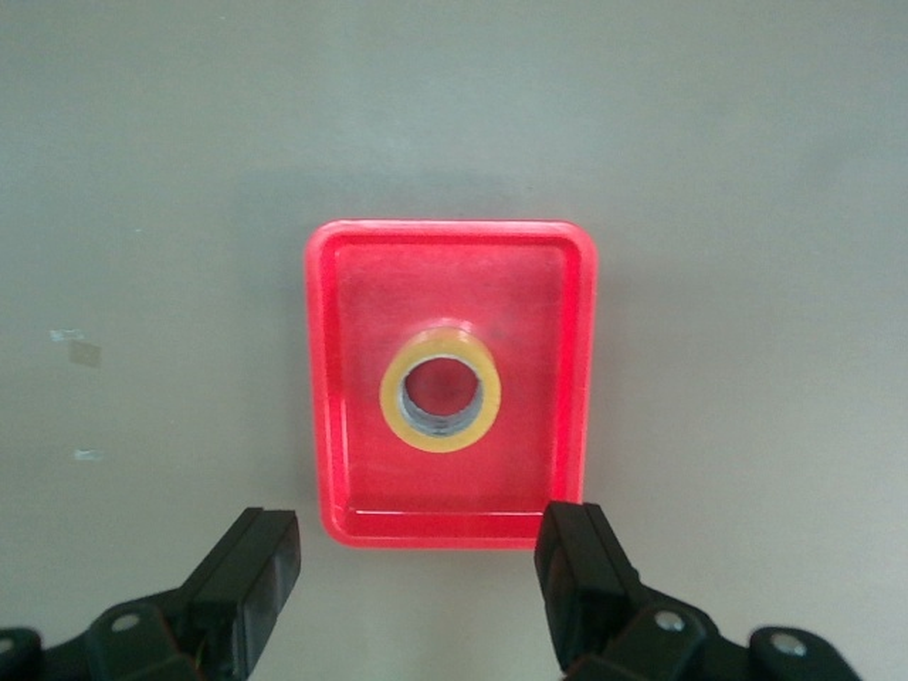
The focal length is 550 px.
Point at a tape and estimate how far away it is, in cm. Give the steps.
Location: (440, 433)
Endpoints: (380, 389), (500, 389)
Apparent size = 500 - 380 = 120 px
Real size ~ 11.2 cm
Distance from the camera = focal length * real size / apparent size = 550 * 11.2 / 120 = 51.3 cm
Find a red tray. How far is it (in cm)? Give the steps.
Location: (451, 327)
Endpoints: (449, 222), (449, 546)
Apparent size = 546 - 222 = 324 px
Real size ~ 33.1 cm
Distance from the camera = focal length * real size / apparent size = 550 * 33.1 / 324 = 56.2 cm
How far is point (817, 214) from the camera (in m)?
0.518
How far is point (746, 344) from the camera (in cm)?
54.9
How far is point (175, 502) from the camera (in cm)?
59.5
